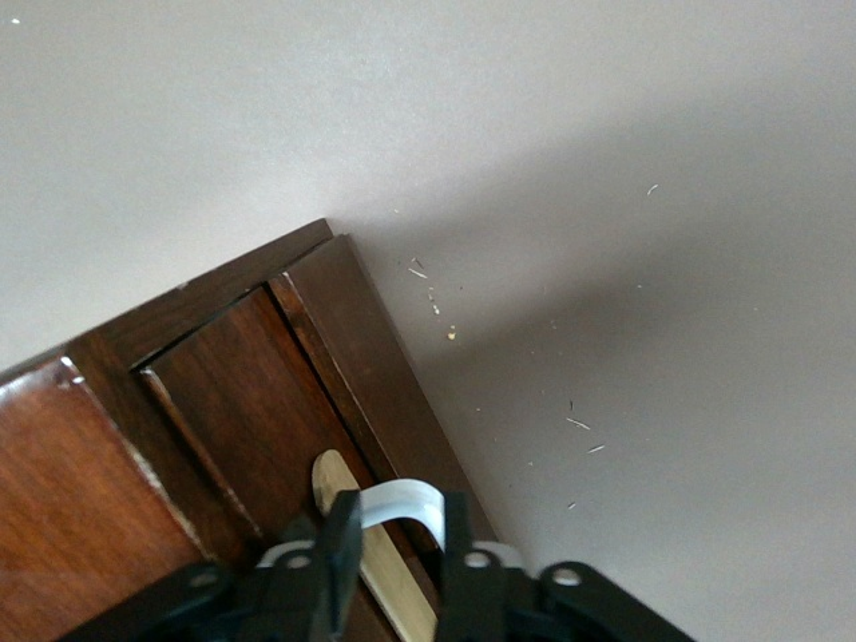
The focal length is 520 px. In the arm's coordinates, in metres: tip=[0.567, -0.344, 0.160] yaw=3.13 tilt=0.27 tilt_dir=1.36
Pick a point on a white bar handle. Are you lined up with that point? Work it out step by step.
White bar handle: pixel (401, 504)
Where the gripper would land: (402, 506)
Error right in the image ≈ 0.000 m
Error up in the image ≈ 0.001 m
Image right, in the arm's axes = (cos(yaw), sin(yaw)) = (cos(3.13), sin(3.13)) = (-1.000, 0.012)
Image up, in the arm's axes = (-sin(yaw), cos(yaw)) = (-0.012, -1.000)
Move = error right × image right + error up × image up = 0.000 × (-1.000, 0.012) + 0.001 × (-0.012, -1.000) = (0.000, -0.001) m
Goal = tip + move = (0.567, -0.344) + (0.000, -0.001) = (0.567, -0.345) m
Length of the move = √(0.000² + (-0.001)²) = 0.001 m
Lined up (within 0.02 m)? 0.001 < 0.02, so yes
